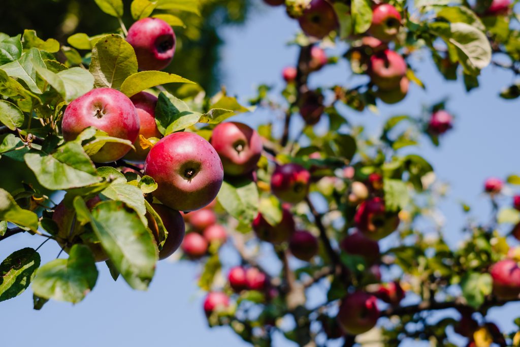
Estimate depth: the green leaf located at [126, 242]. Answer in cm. ~54.5 cm.
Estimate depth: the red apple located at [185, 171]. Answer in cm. ~66.8 cm.
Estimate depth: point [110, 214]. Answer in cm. ~55.9 cm.
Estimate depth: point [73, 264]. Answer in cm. ~56.2 cm.
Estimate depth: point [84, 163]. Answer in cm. ~58.5 cm.
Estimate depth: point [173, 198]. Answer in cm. ~67.4 cm.
